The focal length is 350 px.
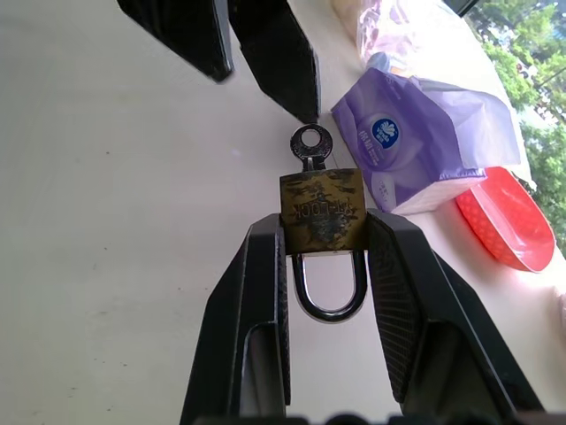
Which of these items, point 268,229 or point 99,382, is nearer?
point 268,229

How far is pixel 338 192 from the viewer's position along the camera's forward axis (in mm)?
98

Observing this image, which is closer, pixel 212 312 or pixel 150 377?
pixel 212 312

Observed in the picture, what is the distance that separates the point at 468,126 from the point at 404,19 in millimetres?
216

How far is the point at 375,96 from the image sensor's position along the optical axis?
28.1cm

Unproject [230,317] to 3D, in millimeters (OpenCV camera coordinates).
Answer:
(-9, 19, 63)

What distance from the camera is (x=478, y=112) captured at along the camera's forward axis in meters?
0.262

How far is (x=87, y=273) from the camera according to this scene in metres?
0.146

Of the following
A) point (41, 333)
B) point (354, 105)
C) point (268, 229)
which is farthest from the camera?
point (354, 105)

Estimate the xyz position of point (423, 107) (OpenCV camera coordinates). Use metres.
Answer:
(0.106, -0.077, 0.255)

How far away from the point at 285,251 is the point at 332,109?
0.817ft

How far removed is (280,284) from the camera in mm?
67

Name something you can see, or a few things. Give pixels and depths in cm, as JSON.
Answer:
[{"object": "tarnished brass padlock", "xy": [322, 211], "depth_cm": 9.6}]

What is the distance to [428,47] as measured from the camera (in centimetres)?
40.0

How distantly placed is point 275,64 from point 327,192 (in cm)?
6.6

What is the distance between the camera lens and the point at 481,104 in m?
0.264

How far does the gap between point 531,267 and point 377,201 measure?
0.596 feet

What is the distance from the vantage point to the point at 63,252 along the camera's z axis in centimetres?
14.6
